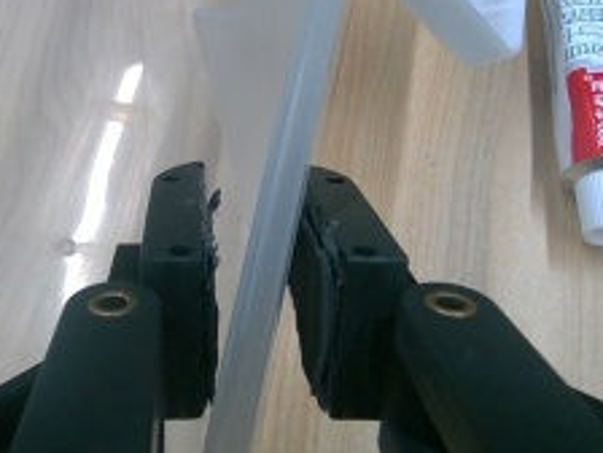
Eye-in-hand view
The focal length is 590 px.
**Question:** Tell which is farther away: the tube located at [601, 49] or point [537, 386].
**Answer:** the tube located at [601, 49]

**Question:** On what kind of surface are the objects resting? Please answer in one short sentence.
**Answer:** The objects are resting on a light surface with a wood-grain pattern.

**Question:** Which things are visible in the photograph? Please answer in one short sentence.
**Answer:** The photograph shows a black two-jawed gripper, a translucent plastic object between its jaws, part of another translucent plastic object, and a white and red tube with a white cap.

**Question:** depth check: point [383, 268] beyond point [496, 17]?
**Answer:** no

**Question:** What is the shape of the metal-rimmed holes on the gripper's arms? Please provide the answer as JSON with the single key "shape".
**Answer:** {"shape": "round"}

